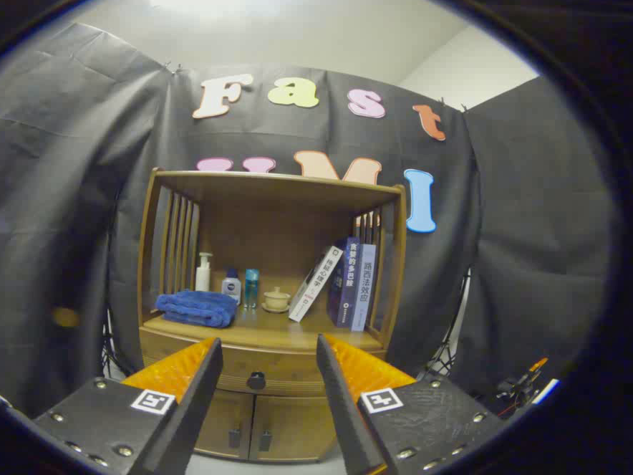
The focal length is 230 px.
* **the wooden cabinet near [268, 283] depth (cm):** 77.4
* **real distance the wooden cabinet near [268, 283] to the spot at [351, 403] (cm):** 73.8
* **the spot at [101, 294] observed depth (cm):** 57.1
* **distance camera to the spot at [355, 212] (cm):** 74.7
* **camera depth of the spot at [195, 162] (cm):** 83.2
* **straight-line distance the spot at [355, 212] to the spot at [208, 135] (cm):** 72.4
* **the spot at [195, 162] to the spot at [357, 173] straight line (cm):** 66.1
